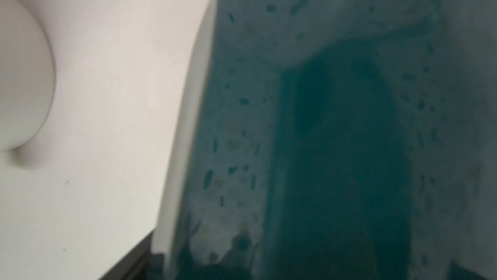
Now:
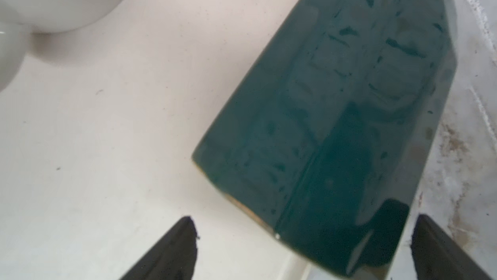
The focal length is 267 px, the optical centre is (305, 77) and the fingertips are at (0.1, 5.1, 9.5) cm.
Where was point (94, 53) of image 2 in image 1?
[53, 150]
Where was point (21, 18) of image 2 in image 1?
out of view
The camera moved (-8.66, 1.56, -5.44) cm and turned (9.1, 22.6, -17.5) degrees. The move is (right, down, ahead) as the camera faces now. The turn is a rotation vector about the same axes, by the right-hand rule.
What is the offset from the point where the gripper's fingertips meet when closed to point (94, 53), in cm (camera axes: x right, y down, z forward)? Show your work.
In image 1: (53, 150)
Lens distortion: small
Without the rotation = (53, 150) rotated by (-9.1, -22.6, 17.5) degrees = (-362, 101)
Disparity in x = -362 - 94 = -456 px
Pixels from centre = -362 - 305 = -667 px
Depth = (focal length × move right - pixels from centre × move ahead) / disparity = (267 × (-8.66) - (-667) × (-5.44)) / (-456) = (-2312.22 - 3628.48) / (-456) = -5940.7 / (-456) = 13.0 cm
Right of the camera = (x - centre x) × depth / focal length = (94 - 305) × 13.0 / 267 = -10.3 cm
Down from the camera = (y - centre y) × depth / focal length = (53 - 77) × 13.0 / 267 = -1.2 cm
From the fingertips = (right, down, depth) - fingertips = (-10.3, -1.2, 13.0) - (0.1, 5.1, 9.5) = (-10.4, -6.3, 3.5) cm
Between the fingers? no
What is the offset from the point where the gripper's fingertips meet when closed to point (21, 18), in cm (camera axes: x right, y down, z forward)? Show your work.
In image 1: out of view, so can't triangulate
Depth by eye ≈ 10.3 cm
Right of the camera ≈ -11.0 cm
Down from the camera ≈ -2.1 cm
From the fingertips = (right, down, depth) - fingertips = (-11.0, -2.1, 10.3) - (0.1, 5.1, 9.5) = (-11.1, -7.2, 0.8) cm
Between the fingers? no
